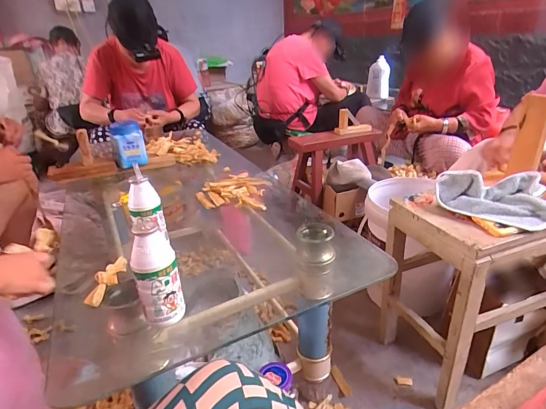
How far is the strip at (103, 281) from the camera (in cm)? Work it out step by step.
Opposite edges: (124, 257), (85, 304)
Physical size ≈ 9.5 cm
Apparent size = √((124 − 85)² + (304 − 257)²) = 61 px
Focal length ≈ 350 px
Distance = focal length × physical size / apparent size = 350 × 9.5 / 61 = 54.5 cm
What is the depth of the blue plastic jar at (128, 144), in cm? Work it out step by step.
Opposite edges: (122, 121), (131, 167)
Physical size ≈ 13.8 cm
Apparent size = √((131 − 122)² + (167 − 121)²) = 47 px
Distance = focal length × physical size / apparent size = 350 × 13.8 / 47 = 102.8 cm
